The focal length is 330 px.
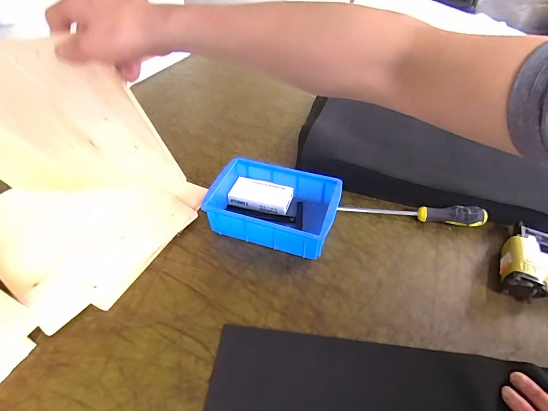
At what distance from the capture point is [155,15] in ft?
0.968

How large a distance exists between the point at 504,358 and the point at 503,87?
0.363m

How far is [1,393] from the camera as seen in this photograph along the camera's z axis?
382mm

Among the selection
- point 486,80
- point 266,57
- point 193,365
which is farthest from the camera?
point 193,365

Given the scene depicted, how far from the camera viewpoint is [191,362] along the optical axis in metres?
0.403

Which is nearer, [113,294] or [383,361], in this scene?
[383,361]

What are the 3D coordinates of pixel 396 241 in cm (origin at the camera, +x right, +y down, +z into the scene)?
(20.1, 5.9, 54.3)

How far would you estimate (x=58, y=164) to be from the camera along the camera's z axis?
516 mm

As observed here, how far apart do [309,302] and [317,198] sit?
0.189 metres

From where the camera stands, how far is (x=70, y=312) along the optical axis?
17.40 inches

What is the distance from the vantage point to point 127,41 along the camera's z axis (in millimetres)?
304

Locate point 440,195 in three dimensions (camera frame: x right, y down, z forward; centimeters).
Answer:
(29.4, -1.8, 58.2)

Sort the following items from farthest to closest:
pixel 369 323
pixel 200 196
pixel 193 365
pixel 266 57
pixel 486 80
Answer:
pixel 200 196
pixel 369 323
pixel 193 365
pixel 266 57
pixel 486 80

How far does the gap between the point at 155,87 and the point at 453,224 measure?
785 mm

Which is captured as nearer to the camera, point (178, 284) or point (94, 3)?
point (94, 3)

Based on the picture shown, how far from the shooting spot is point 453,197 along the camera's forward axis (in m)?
0.576

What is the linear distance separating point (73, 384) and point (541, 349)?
0.582 m

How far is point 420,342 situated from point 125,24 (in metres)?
0.486

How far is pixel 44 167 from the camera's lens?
0.522 m

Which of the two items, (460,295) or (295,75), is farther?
(460,295)

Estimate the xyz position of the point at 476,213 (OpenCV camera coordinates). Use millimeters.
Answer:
(337, 13, 549)

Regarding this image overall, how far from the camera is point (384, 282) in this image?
0.489 metres

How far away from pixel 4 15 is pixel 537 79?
1286 millimetres
